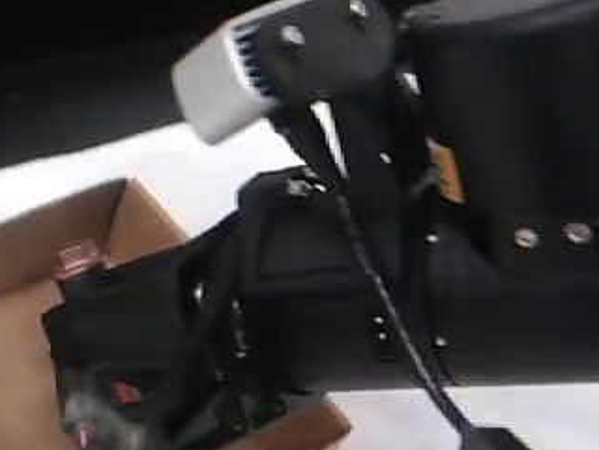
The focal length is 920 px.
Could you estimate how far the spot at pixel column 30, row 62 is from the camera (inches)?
Around 20.1 inches.
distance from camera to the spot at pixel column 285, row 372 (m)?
Around 0.274 metres.
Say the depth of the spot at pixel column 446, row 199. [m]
Around 0.238 metres.
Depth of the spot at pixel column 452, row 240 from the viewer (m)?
Around 0.240 metres.
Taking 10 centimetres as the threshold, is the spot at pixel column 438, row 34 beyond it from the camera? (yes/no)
Yes.
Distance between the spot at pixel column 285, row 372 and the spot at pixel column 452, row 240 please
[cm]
Around 6.9 centimetres.
